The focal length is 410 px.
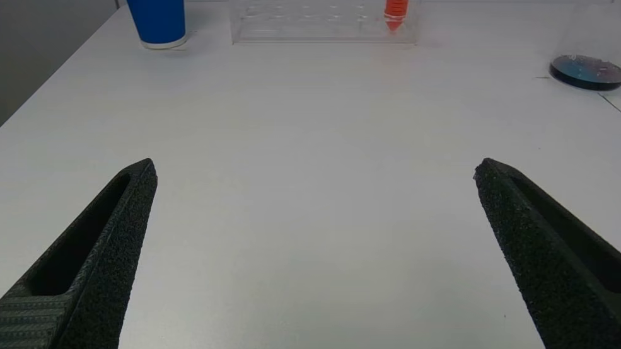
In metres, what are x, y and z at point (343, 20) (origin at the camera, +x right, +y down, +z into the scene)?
(0.043, -0.202, 0.539)

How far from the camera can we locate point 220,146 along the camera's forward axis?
0.353 metres

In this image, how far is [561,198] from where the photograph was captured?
12.41 inches

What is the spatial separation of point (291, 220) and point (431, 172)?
0.406 ft

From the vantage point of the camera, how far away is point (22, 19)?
2.331 ft

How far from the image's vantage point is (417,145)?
0.362 metres

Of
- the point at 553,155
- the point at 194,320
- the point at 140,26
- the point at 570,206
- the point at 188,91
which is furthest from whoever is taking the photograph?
the point at 140,26

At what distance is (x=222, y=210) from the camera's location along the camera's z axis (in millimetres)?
293

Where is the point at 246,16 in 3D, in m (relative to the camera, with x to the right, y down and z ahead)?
(-0.084, -0.205, 0.526)

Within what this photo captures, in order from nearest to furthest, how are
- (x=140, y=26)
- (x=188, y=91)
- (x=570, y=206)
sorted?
(x=570, y=206), (x=188, y=91), (x=140, y=26)

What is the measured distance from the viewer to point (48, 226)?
0.275 meters

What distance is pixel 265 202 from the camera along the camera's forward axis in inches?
11.84

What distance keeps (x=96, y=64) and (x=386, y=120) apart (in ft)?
1.145

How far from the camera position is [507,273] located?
25.7 centimetres

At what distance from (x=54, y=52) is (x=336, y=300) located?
78.9 centimetres

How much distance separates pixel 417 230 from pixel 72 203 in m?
0.253

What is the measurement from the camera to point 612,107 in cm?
41.9

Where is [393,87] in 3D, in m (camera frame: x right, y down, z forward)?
(0.088, -0.093, 0.444)

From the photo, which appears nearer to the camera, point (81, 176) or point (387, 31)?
point (81, 176)

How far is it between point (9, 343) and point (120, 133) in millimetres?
335

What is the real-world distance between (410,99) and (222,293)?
0.284 metres
